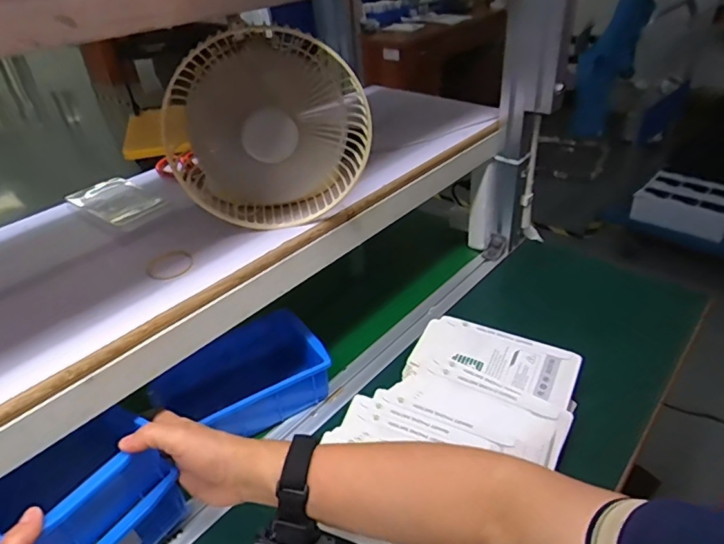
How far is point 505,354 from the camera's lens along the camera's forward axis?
60.6 centimetres

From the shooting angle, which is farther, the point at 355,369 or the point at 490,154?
the point at 490,154

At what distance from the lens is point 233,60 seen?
0.481 m

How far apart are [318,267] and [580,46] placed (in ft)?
7.405

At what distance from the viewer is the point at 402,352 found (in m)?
0.660

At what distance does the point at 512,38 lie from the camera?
27.21 inches

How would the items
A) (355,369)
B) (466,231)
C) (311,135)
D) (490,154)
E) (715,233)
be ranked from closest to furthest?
(311,135) < (355,369) < (490,154) < (466,231) < (715,233)

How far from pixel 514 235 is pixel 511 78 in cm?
28.2

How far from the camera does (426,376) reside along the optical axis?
23.37 inches

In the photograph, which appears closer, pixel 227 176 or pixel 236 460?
pixel 236 460

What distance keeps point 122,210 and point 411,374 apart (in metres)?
0.391

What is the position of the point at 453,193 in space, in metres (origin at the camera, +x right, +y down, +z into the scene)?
(0.166, -0.143, 0.911)

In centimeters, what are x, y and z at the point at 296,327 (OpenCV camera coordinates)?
(-8.8, 7.5, 67.8)

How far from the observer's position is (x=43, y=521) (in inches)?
14.89

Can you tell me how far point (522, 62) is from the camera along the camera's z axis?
0.694m

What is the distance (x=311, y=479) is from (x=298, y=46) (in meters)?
0.394

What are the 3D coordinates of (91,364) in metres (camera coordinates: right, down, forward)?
(-0.212, 0.073, 0.395)

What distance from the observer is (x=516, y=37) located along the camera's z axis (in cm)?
68.2

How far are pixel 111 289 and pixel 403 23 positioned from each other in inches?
98.40

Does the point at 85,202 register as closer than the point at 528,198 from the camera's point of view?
Yes

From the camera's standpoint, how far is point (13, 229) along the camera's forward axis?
1.882 feet

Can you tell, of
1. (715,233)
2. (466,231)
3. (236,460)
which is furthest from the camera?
(715,233)

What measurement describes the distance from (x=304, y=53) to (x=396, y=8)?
246.9 cm
